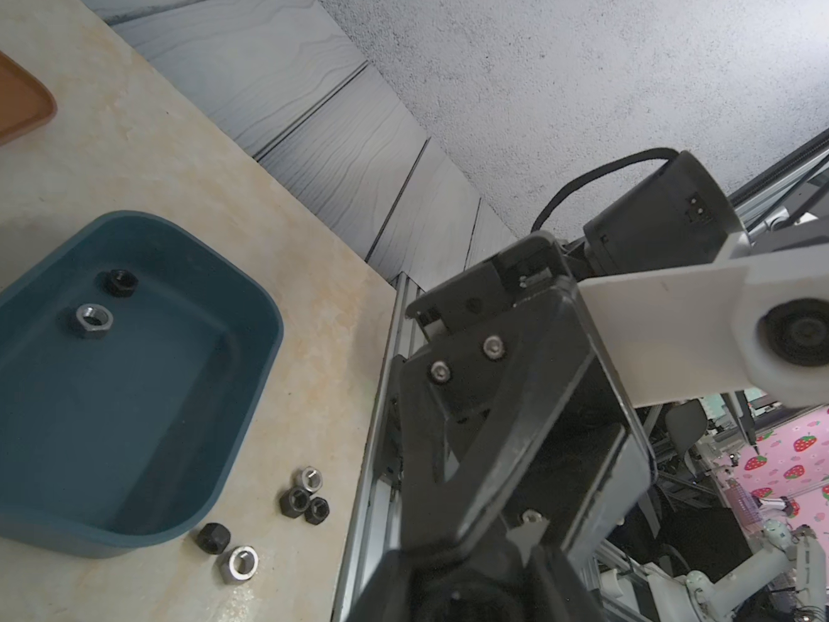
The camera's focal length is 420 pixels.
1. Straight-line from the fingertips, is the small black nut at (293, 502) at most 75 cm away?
yes
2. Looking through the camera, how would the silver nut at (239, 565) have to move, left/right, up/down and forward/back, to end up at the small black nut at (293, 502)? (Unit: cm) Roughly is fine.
2 right / 2 up / 6 forward
